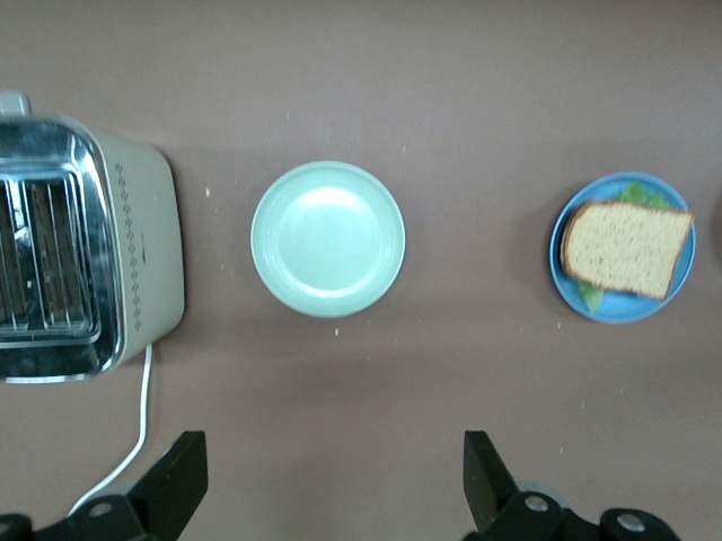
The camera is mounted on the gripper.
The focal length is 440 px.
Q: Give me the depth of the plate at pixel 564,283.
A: Around 59.7 centimetres.
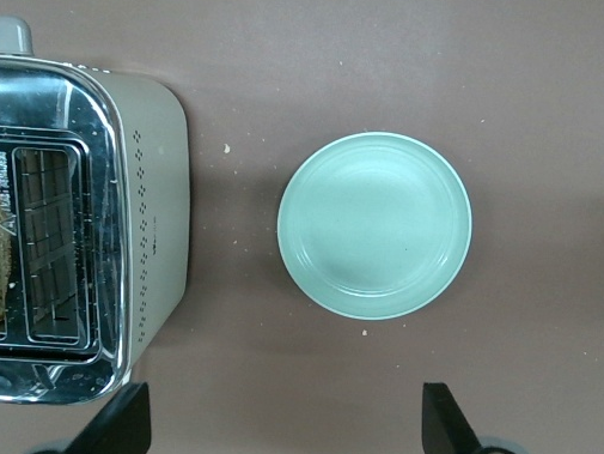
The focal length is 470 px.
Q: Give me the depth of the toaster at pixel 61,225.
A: Around 35.7 centimetres.
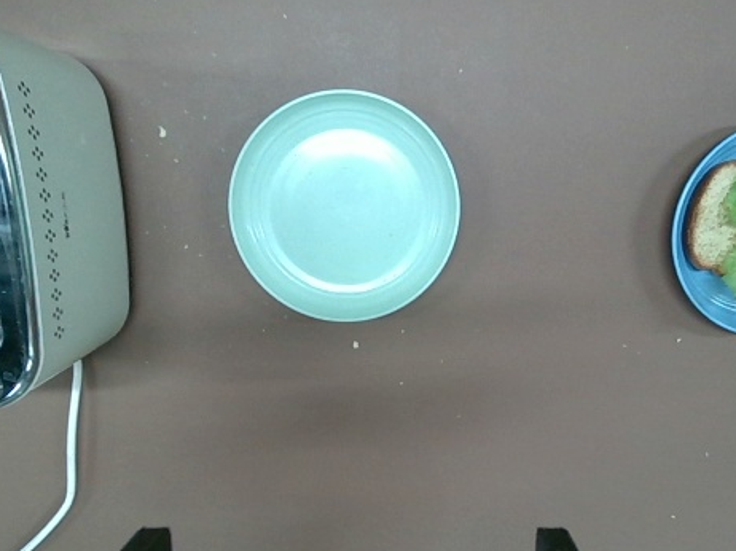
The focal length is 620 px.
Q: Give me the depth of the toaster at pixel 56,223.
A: Around 42.2 centimetres.
